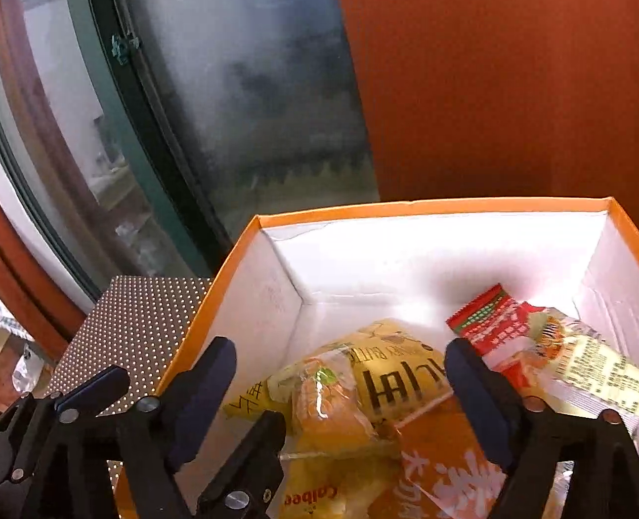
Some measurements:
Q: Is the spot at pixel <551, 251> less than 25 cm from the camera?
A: Yes.
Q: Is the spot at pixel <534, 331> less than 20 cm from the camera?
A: Yes.
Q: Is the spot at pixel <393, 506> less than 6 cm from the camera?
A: No.
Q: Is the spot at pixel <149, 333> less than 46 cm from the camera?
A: Yes.
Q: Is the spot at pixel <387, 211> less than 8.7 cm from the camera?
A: No.
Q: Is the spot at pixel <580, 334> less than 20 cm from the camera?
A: Yes.
